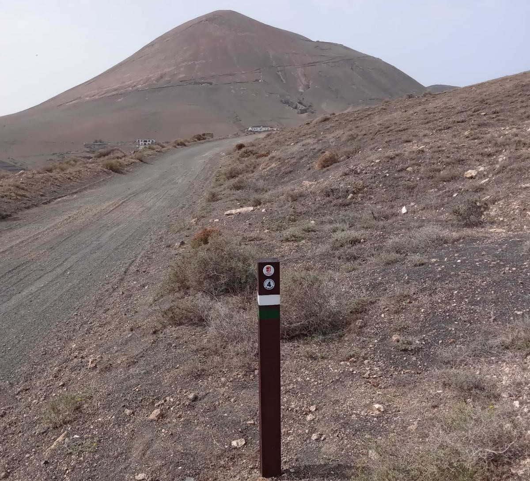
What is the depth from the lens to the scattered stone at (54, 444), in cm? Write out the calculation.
Edges: (67, 432), (44, 456)
Real span parallel to the image plane: about 27.9 cm
Span in pixels = sqrt((67 - 44)^2 + (456 - 432)^2) = 33 px
Focal length: about 470 px
Distance from the camera = focal length * real span / span in pixels = 470 * 27.9 / 33 = 397.4 cm
